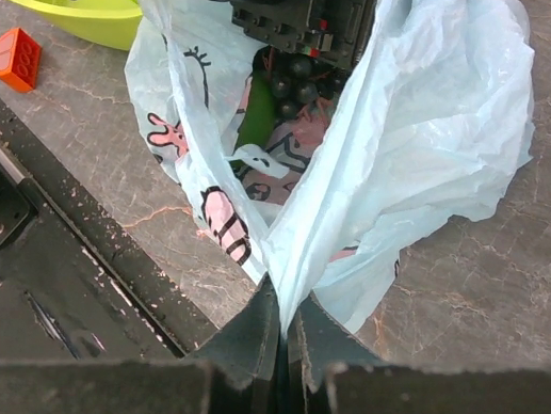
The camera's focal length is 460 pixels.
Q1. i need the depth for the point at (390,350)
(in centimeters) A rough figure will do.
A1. Around 29cm.

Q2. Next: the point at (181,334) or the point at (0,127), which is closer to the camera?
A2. The point at (181,334) sits closer.

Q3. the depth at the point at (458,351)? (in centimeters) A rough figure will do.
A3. The depth is 28cm.

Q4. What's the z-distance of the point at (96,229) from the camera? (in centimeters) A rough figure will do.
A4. It's roughly 42cm from the lens.

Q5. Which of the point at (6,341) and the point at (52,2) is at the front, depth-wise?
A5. That's the point at (6,341).

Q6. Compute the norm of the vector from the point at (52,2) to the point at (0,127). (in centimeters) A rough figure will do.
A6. It comes to 15cm.

